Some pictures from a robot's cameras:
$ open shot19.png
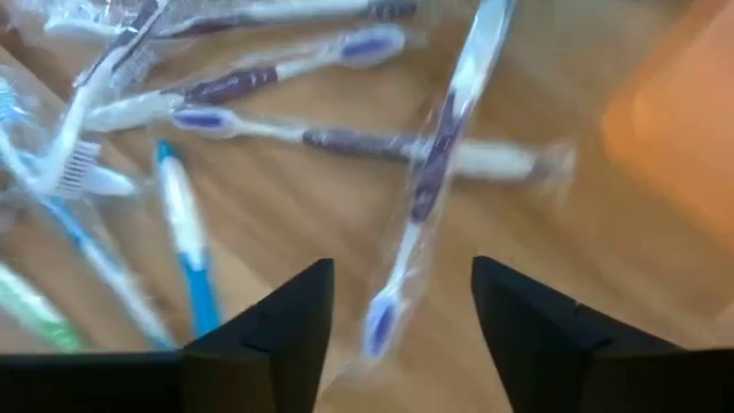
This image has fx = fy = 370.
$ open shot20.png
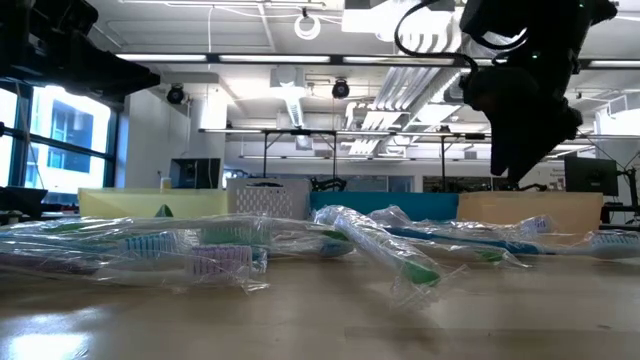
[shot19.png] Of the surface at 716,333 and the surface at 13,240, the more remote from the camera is the surface at 13,240.
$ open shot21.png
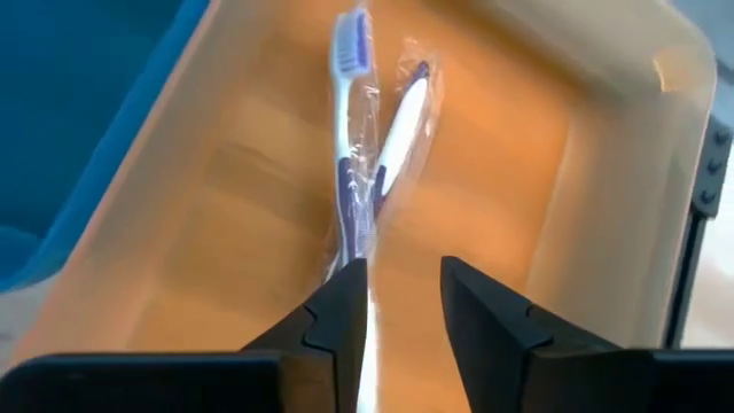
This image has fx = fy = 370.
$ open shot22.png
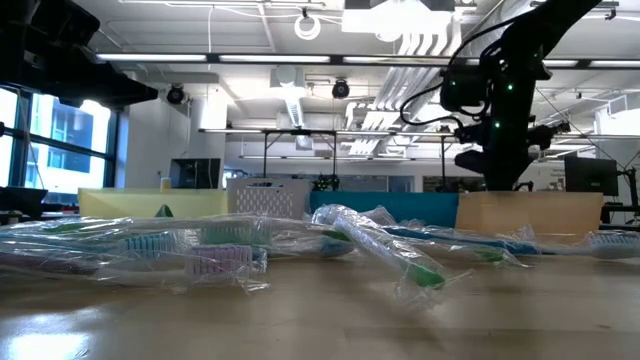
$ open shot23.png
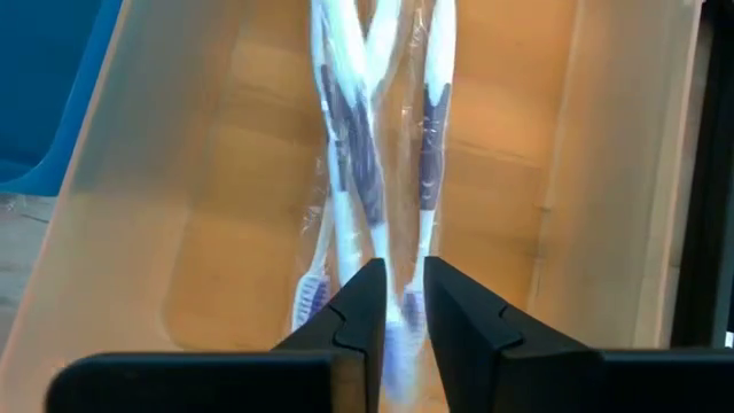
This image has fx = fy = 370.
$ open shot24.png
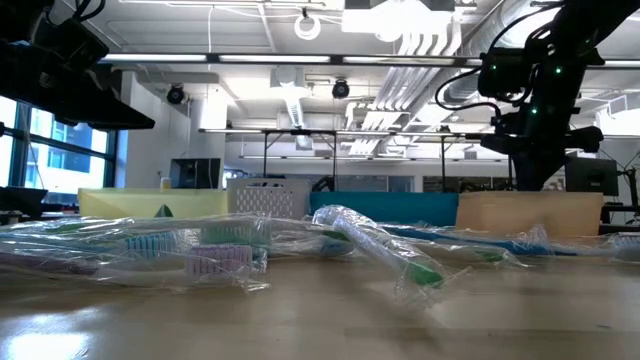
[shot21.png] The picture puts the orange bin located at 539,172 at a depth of 8 inches.
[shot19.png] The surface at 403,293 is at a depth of 7 inches.
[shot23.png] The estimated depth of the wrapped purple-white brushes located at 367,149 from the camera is 6 inches.
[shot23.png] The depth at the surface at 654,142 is 5 inches.
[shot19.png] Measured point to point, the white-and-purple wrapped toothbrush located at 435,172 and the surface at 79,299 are 8 inches apart.
